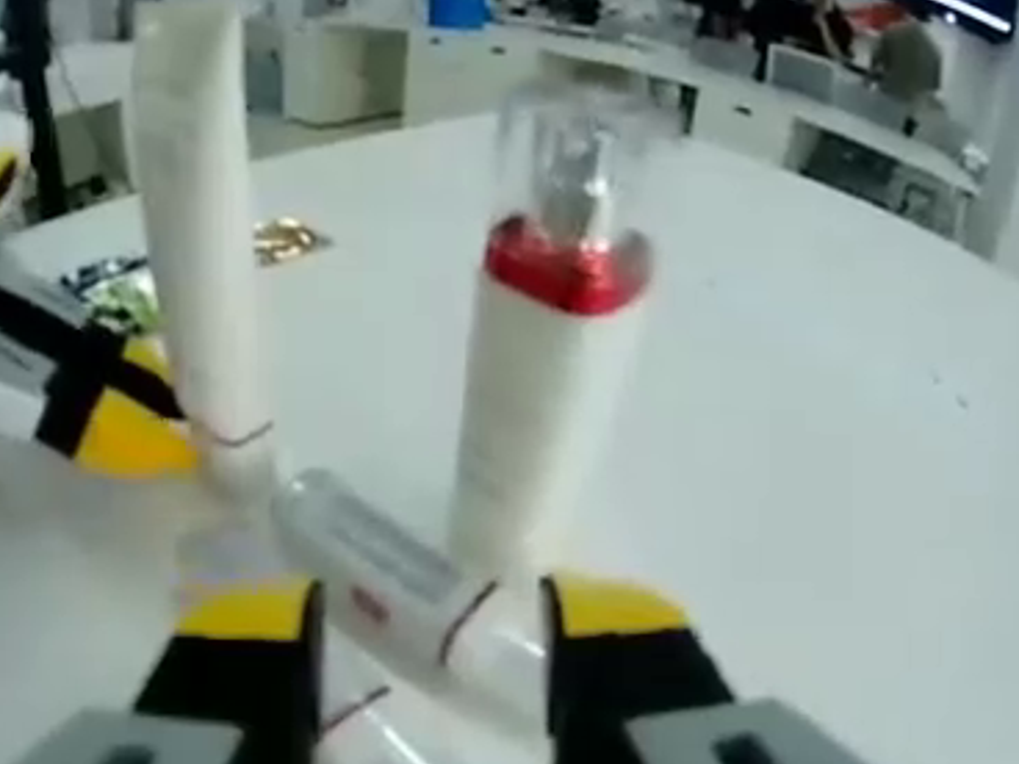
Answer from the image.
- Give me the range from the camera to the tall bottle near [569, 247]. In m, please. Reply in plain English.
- Along the camera's viewing axis, the tall bottle near [569, 247] is 0.13 metres out.
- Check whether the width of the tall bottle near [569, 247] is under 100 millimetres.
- Yes.
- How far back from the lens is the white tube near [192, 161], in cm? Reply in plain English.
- The white tube near [192, 161] lies at roughly 16 centimetres from the camera.
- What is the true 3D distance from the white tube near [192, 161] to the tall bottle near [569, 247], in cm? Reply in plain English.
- distance from the white tube near [192, 161] to the tall bottle near [569, 247] is roughly 11 centimetres
